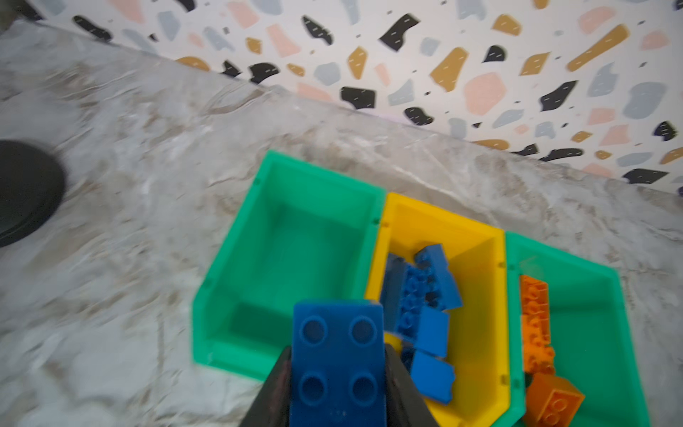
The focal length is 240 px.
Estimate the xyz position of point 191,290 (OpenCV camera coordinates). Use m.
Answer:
(-0.149, 0.066, 0.245)

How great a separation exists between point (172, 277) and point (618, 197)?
0.645 metres

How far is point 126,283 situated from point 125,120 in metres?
0.199

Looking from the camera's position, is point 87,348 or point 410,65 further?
point 410,65

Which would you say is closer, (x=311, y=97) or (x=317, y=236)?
(x=317, y=236)

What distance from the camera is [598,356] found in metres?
0.225

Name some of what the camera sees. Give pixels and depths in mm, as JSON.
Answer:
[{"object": "yellow bin", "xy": [476, 259], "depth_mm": 244}, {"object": "empty green bin", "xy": [295, 207], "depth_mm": 292}, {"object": "blue brick", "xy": [338, 370], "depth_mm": 79}]

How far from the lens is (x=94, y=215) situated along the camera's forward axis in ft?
0.846

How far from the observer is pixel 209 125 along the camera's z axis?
320 mm

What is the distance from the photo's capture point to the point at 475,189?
13.61 inches

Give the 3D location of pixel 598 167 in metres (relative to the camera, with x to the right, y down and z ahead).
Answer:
(0.447, -0.088, 0.408)

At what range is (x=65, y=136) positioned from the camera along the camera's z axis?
0.936ft

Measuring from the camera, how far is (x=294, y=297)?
0.256 metres

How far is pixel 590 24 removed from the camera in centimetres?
25.6

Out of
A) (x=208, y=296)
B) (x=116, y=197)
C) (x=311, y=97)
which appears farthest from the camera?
(x=311, y=97)

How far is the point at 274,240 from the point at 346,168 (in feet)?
0.434

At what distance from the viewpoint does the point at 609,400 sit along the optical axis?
20.8 cm

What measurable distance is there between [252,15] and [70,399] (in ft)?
1.368
